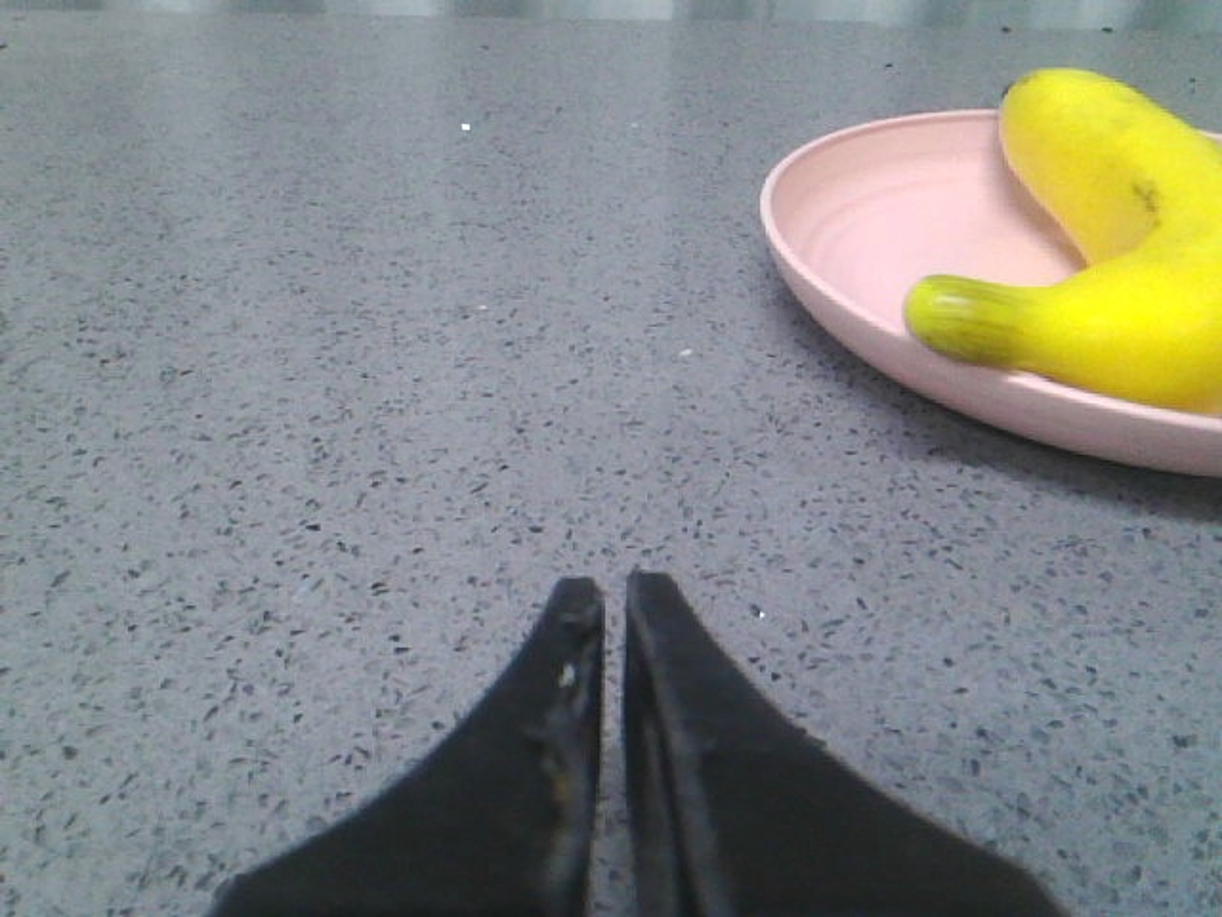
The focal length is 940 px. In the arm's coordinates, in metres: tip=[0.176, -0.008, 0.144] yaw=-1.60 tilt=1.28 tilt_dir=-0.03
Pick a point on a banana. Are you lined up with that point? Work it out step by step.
Banana: at (1121, 172)
Going straight down, the gripper lands at: (590, 851)
Error right in the picture ≈ 0.137 m
Error up in the picture ≈ 0.173 m
Picture right, in the arm's axes = (cos(yaw), sin(yaw)) = (cos(-1.60), sin(-1.60)) = (-0.029, -1.000)
Picture up, in the arm's axes = (-sin(yaw), cos(yaw)) = (1.000, -0.029)
Move = error right × picture right + error up × picture up = 0.137 × (-0.029, -1.000) + 0.173 × (1.000, -0.029) = (0.169, -0.142) m
New position = tip + move = (0.176, -0.008) + (0.169, -0.142) = (0.345, -0.150) m
Length of the move = √(0.169² + (-0.142)²) = 0.221 m
Lined up (within 0.02 m)? 0.221 ≥ 0.02, so no
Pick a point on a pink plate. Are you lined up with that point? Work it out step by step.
Pink plate: at (881, 205)
Going straight down, the gripper lands at: (590, 851)
Error right in the picture ≈ 0.093 m
Error up in the picture ≈ 0.228 m
Picture right, in the arm's axes = (cos(yaw), sin(yaw)) = (cos(-1.60), sin(-1.60)) = (-0.029, -1.000)
Picture up, in the arm's axes = (-sin(yaw), cos(yaw)) = (1.000, -0.029)
Move = error right × picture right + error up × picture up = 0.093 × (-0.029, -1.000) + 0.228 × (1.000, -0.029) = (0.225, -0.100) m
New position = tip + move = (0.176, -0.008) + (0.225, -0.100) = (0.401, -0.108) m
Length of the move = √(0.225² + (-0.100)²) = 0.246 m
Lined up (within 0.02 m)? 0.246 ≥ 0.02, so no
